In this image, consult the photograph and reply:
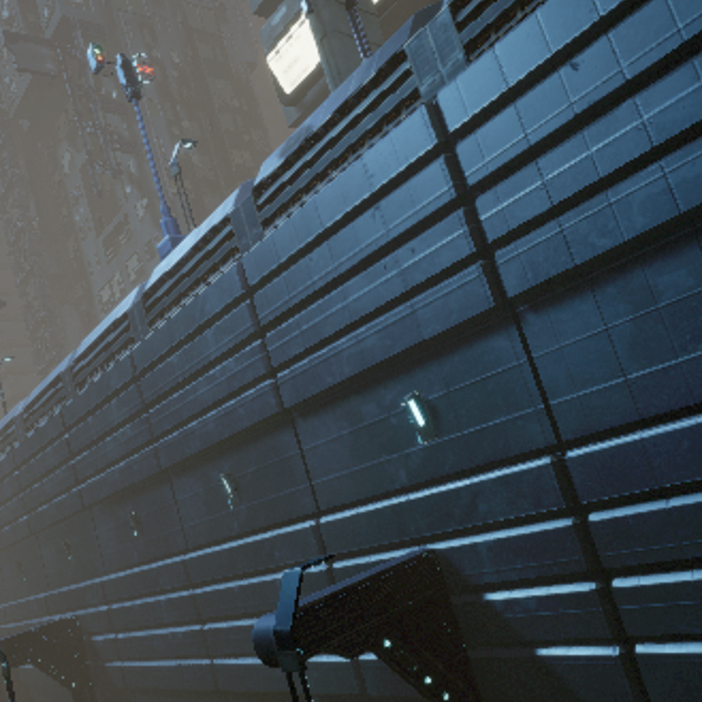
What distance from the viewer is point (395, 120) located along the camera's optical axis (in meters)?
12.3

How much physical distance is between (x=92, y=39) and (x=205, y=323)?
139 feet

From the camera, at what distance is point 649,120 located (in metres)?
8.73

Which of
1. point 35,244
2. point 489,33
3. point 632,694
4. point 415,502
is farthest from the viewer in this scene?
point 35,244

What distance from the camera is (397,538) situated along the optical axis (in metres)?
12.5

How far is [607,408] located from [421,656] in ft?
16.4

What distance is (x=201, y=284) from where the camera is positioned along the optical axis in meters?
17.4

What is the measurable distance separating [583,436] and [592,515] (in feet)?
3.79

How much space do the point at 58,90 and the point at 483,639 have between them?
181ft

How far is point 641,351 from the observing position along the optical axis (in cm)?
923

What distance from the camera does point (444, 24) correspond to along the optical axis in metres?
11.3

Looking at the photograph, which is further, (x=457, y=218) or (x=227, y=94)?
(x=227, y=94)

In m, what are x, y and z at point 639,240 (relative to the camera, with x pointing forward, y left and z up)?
(8.99, -3.74, 1.43)

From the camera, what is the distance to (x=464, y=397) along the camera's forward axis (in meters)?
11.4

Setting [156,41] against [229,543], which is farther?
[156,41]

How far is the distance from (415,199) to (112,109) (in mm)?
41479

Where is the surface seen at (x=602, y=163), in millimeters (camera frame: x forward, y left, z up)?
(9201, -3337, 2477)

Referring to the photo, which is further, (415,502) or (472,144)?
(415,502)

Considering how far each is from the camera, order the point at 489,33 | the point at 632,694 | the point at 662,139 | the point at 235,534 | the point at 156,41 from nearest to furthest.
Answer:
the point at 662,139, the point at 632,694, the point at 489,33, the point at 235,534, the point at 156,41

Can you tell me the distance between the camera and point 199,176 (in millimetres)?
49712

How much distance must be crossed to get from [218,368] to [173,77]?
1645 inches

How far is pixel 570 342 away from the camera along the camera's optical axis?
995 cm

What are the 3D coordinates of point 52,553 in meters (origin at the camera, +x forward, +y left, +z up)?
(26.22, 11.66, -7.94)
